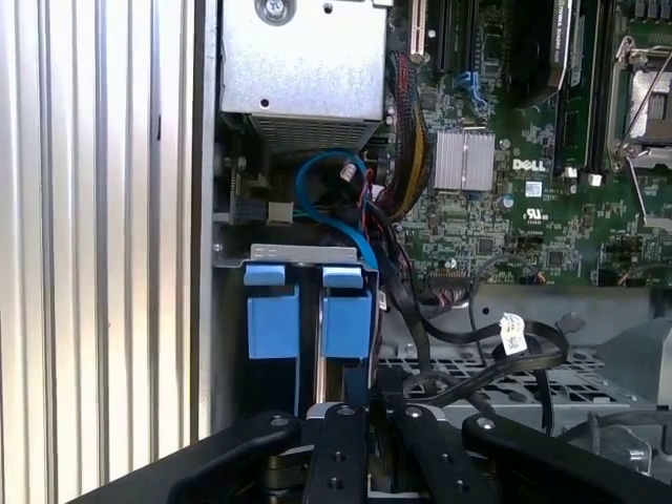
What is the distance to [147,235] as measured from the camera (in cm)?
32.1

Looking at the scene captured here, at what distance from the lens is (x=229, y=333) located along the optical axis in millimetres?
203

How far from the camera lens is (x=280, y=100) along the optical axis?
0.519 feet

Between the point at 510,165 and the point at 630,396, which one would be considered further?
the point at 510,165

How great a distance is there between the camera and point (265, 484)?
10.3 centimetres

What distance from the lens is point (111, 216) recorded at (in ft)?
1.041

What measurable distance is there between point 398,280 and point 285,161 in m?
0.107

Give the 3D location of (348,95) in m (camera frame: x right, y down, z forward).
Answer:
(0.004, -0.063, 0.160)

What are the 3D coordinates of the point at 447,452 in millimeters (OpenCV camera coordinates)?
(25, 44, 93)

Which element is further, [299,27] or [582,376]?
[582,376]

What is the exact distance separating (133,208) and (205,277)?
194mm

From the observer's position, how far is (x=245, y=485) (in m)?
0.101

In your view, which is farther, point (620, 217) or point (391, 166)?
point (620, 217)

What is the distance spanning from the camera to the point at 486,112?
30.9cm

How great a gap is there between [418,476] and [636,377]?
9.85 inches

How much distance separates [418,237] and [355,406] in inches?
8.16

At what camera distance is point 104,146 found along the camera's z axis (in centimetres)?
31.2

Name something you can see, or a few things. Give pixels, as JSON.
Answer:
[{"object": "blue cable", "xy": [300, 189]}]
